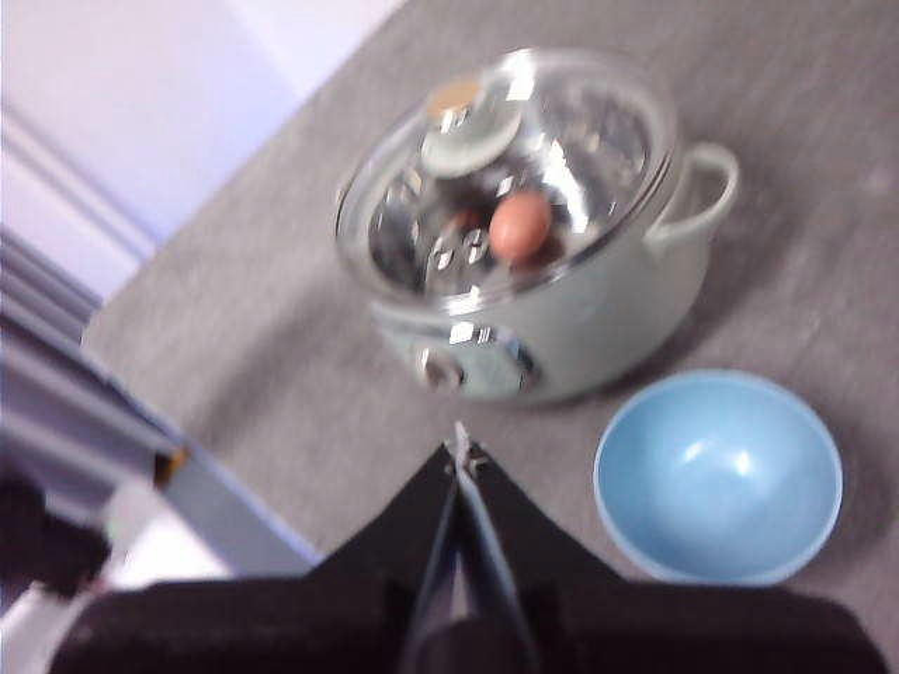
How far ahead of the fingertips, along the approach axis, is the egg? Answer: 13.2 inches
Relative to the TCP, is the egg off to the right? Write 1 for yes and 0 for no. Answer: 1
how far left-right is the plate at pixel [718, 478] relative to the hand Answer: 5.9 inches right
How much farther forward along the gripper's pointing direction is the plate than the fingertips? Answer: 7.9 inches
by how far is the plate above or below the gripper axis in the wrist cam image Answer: 5.5 inches down
